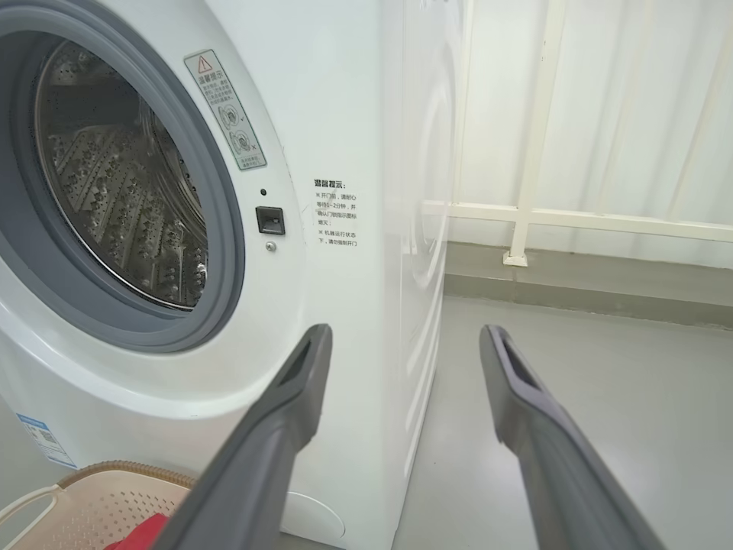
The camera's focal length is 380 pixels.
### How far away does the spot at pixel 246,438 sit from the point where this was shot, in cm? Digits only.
6.8

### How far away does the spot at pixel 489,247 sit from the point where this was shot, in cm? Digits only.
113.8

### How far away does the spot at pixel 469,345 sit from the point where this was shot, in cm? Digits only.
84.6

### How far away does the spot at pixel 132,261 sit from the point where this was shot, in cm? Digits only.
54.0

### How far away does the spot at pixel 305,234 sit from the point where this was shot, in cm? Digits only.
26.6

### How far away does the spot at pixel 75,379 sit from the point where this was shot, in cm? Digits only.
46.2

